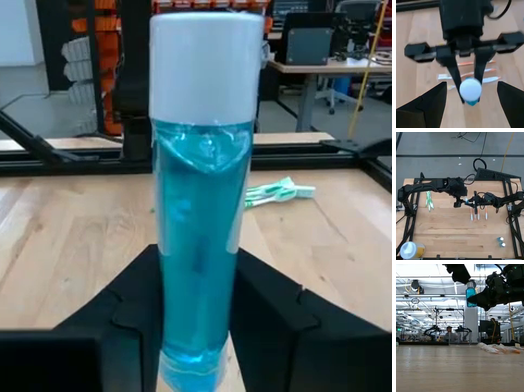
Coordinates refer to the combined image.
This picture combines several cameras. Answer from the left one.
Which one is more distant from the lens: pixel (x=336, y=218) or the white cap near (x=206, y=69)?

pixel (x=336, y=218)

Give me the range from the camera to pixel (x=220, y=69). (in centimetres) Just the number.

6.7

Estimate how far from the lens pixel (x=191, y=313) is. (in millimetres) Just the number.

83

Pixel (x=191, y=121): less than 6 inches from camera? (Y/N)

Y

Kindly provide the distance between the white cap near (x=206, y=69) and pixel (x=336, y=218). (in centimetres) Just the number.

44.1

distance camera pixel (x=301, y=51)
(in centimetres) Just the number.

207.5

